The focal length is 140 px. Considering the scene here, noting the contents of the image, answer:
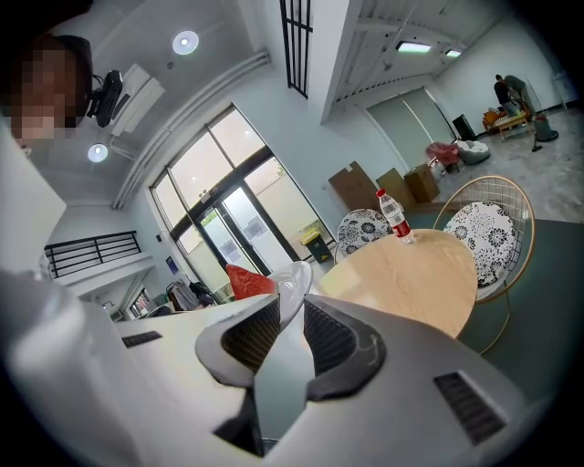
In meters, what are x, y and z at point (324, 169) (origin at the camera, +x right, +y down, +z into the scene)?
(0.613, -1.124, 2.458)

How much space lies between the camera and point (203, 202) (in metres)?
2.90

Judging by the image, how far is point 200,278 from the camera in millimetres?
3198

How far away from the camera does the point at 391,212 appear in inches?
15.93

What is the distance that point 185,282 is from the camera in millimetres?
2713

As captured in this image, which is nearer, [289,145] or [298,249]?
[289,145]

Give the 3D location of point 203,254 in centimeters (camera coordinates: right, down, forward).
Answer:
(-224.2, 67.5, 313.4)

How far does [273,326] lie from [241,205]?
3.11 m

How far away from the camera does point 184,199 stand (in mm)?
2958

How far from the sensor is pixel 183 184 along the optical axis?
2922 mm

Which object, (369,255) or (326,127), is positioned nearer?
(369,255)

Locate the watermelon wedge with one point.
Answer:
[247,282]

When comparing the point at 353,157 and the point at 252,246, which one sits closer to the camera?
the point at 353,157

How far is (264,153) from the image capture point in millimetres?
2756

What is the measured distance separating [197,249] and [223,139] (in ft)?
9.25

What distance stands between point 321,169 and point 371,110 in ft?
6.35

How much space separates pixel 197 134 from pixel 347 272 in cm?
435.7

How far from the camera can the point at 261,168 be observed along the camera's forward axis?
283.8 cm
